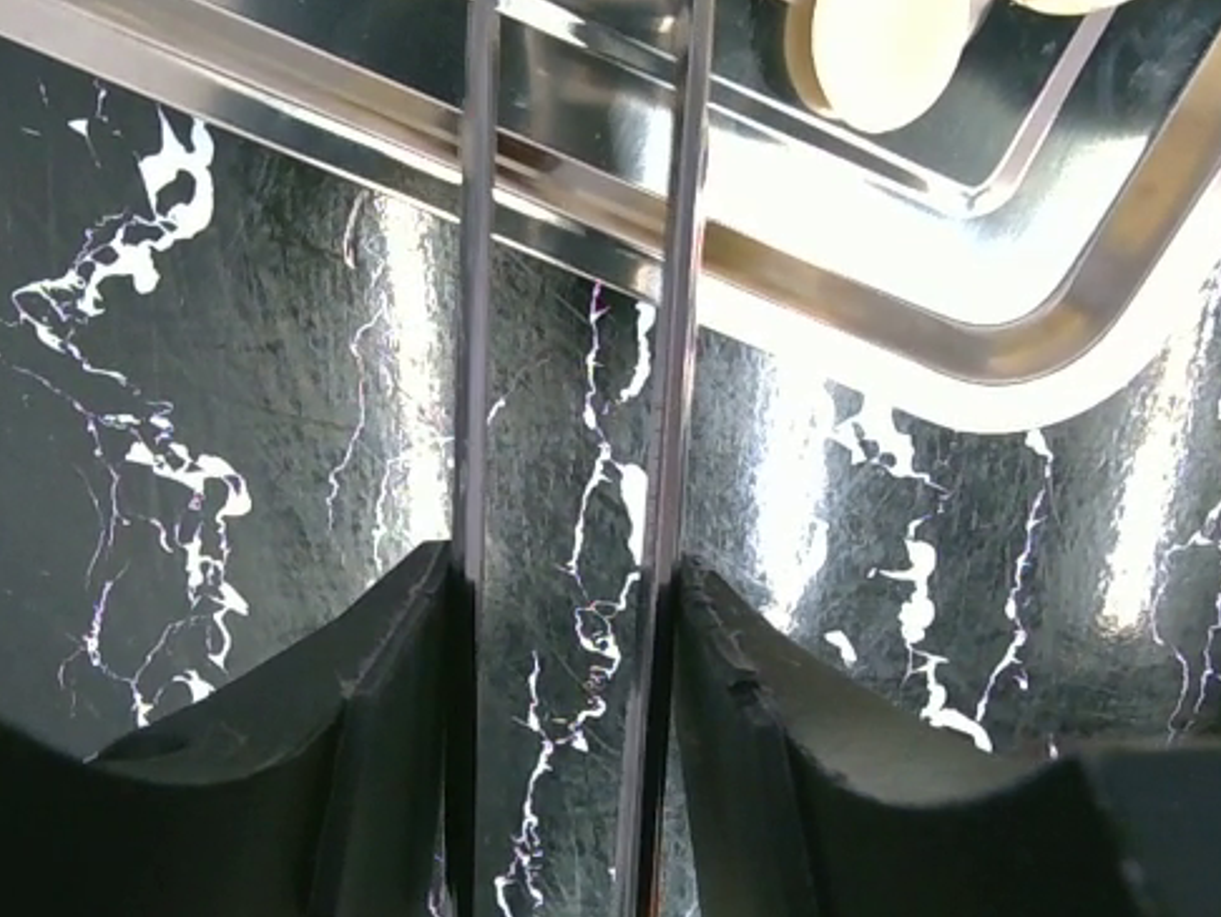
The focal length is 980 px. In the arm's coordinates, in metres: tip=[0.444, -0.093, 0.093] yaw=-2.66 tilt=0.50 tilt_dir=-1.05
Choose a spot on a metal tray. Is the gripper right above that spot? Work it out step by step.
Metal tray: at (991, 262)
Spot straight below the gripper: (577, 408)
Offset right in the image: about 0.087 m
Offset up in the image: about 0.036 m
Image right, in the arm's axes = (cos(yaw), sin(yaw)) = (cos(-2.66), sin(-2.66)) = (-0.886, -0.463)
Image up, in the arm's axes = (-sin(yaw), cos(yaw)) = (0.463, -0.886)
Move = offset right * image right + offset up * image up = 0.087 * (-0.886, -0.463) + 0.036 * (0.463, -0.886) = (-0.060, -0.072) m
New position = tip + move = (0.444, -0.093) + (-0.060, -0.072) = (0.384, -0.165) m
Distance to move = sqrt((-0.060)^2 + (-0.072)^2) = 0.094 m
Lined up (within 0.02 m)? 0.094 >= 0.02, so no
